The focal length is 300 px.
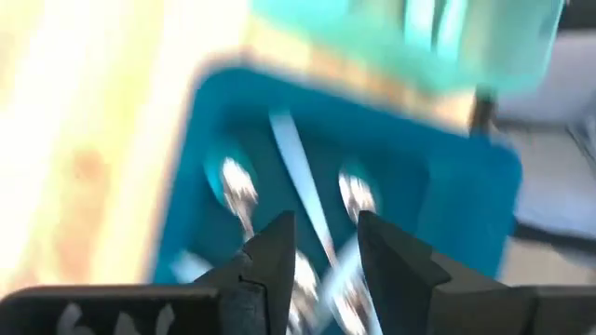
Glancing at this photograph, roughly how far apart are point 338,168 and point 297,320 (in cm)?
10.7

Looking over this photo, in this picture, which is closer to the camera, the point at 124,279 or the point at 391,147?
the point at 124,279

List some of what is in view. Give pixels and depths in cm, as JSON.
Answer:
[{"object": "blue tray", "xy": [447, 186], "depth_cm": 21.0}]

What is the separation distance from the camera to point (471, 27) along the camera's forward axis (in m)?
0.23

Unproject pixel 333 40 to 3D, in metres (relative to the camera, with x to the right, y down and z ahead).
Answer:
(0.022, -0.086, 0.200)

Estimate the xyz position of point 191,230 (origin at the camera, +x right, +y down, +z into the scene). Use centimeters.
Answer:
(-6.9, 3.8, 19.1)

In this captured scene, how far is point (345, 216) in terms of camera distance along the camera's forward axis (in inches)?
8.46

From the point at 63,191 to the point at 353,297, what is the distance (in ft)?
0.64

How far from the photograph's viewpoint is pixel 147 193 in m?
0.18

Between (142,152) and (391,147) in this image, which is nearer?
(142,152)

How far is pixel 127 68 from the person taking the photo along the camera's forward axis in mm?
177

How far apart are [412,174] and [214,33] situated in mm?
168

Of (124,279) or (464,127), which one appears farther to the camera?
(464,127)

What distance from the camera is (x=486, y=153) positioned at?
178mm

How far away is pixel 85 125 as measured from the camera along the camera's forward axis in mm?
173

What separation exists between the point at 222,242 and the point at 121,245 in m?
0.06

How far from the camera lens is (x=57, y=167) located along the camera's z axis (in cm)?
17.1

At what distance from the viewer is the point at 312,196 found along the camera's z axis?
8.10 inches
